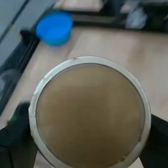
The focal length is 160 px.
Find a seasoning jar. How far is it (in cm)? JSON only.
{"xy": [91, 112], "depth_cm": 7.9}
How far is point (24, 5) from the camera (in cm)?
222.9
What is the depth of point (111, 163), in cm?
7.1
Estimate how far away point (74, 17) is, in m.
0.576
